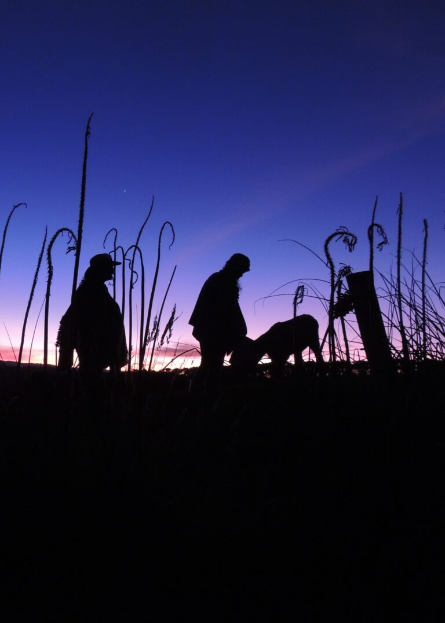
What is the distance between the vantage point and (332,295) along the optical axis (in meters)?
2.53

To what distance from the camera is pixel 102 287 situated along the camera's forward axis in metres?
4.59

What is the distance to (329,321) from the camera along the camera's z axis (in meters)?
2.62

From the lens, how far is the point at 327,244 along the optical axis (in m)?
2.73

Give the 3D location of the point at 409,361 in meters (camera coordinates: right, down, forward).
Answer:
(1.05, 0.28, 2.61)

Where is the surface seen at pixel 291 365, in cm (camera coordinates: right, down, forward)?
(44, 35, 300)

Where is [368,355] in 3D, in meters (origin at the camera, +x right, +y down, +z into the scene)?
(0.89, 0.27, 2.83)

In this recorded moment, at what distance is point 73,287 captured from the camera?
5.24ft

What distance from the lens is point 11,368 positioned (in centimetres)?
307

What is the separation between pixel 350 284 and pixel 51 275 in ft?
6.47

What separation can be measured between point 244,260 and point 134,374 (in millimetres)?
3772

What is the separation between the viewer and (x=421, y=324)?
2.83 meters

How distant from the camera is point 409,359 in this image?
2.62 m

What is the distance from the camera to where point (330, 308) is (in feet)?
8.47
